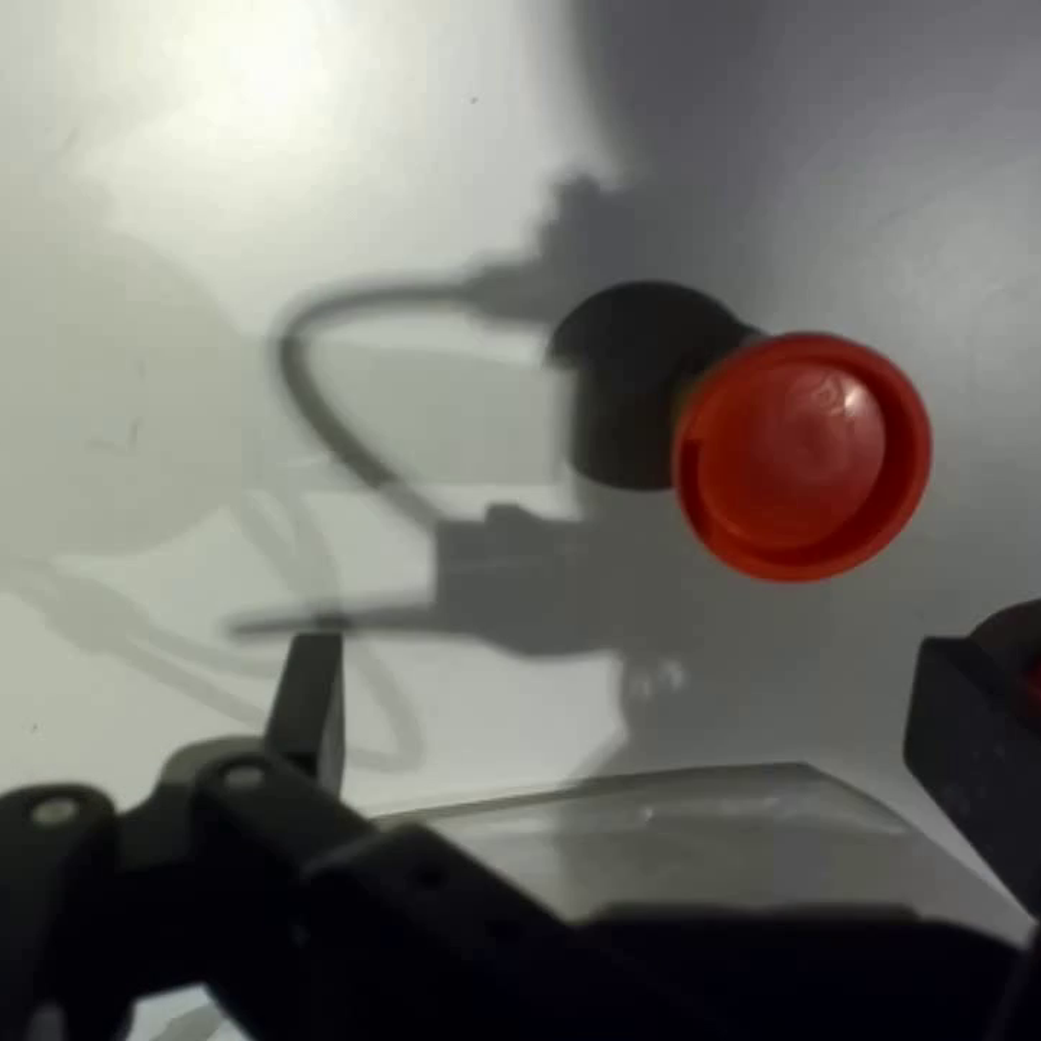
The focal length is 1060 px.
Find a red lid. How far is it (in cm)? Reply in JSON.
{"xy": [803, 446], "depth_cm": 21.7}
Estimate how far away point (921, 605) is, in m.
0.28
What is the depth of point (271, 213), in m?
0.26
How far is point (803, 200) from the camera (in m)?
0.25
